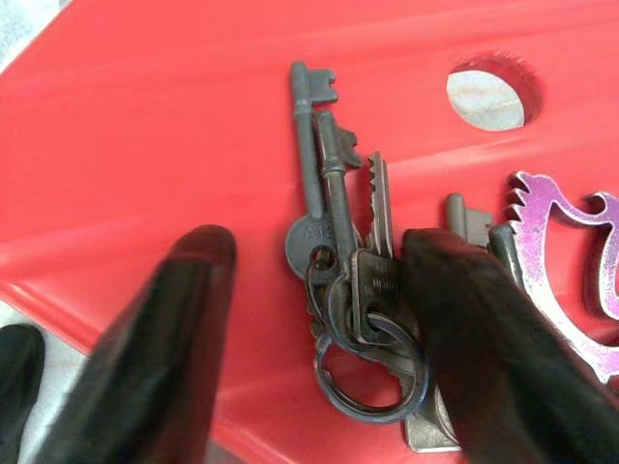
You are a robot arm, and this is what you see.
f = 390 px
is the surface at [288, 72] behind the surface at [417, 441] depth-wise
(a) No
(b) Yes
b
is the surface at [486, 98] closer than 30 cm to the camera
(a) No
(b) Yes
b
Give me the direct distance from the surface at [511, 152] to the surface at [417, 441].
(a) 17.7 cm
(b) 8.9 cm
(c) 6.3 cm
(d) 12.5 cm
b
Give me the depth of the surface at [412, 442].
(a) 4.7 cm
(b) 2.5 cm
(c) 17.4 cm
(d) 9.1 cm
d
From this vantage point, how far off is the surface at [192, 169]?
(a) 5.3 cm
(b) 11.4 cm
b
How far is the surface at [363, 210] from where the picture was taken?
(a) 11.2 cm
(b) 18.4 cm
(c) 4.2 cm
(d) 6.8 cm
a
I need to know: is the surface at [511, 152] over 30 cm from the camera?
(a) Yes
(b) No
b
Determine the distance from the surface at [288, 72] to the surface at [412, 442].
(a) 25.8 cm
(b) 10.9 cm
(c) 16.8 cm
(d) 39.6 cm
b
